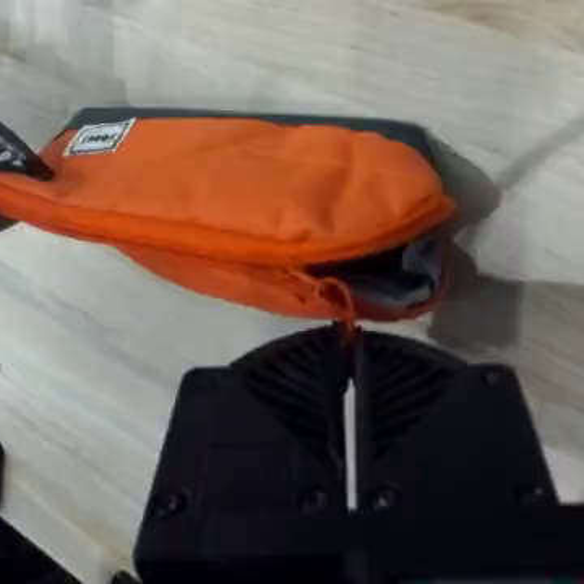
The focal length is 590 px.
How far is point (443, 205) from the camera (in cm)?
21.8
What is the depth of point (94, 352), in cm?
39.4
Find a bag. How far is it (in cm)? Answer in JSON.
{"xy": [281, 210], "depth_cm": 21.4}
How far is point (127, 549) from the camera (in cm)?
42.4
